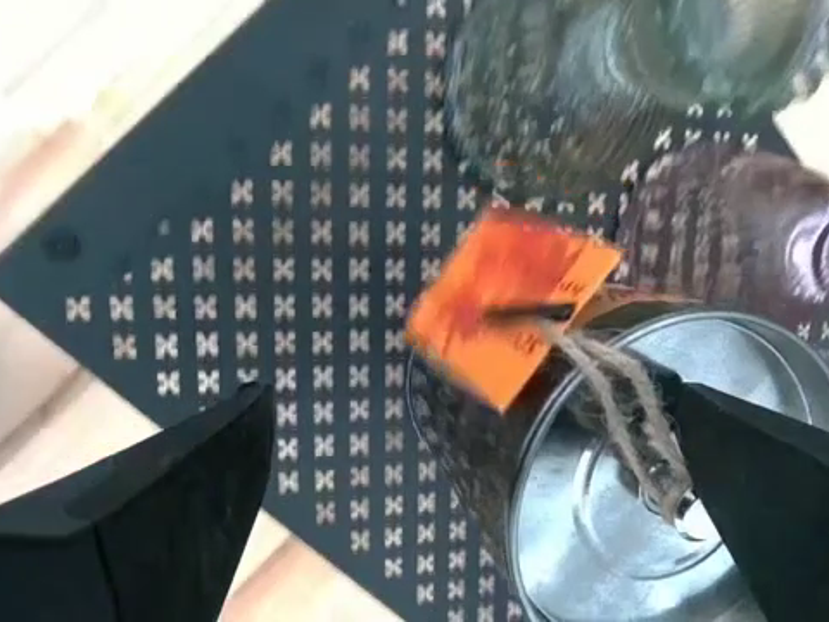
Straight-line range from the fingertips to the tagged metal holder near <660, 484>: 4 centimeters.
